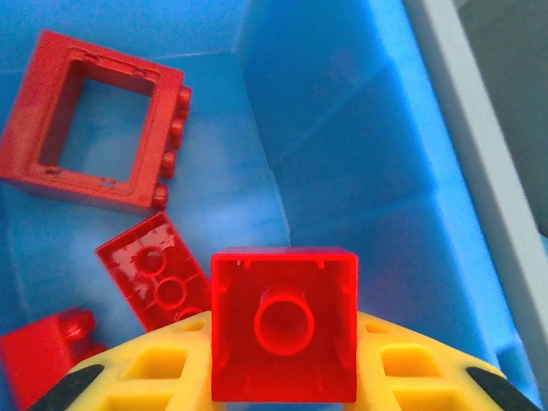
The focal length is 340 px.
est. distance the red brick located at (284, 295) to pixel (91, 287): 0.120 m
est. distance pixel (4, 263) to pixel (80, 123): 0.070 m
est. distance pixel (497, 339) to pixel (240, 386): 0.062 m
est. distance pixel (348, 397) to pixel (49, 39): 0.164 m
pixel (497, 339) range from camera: 0.080 m
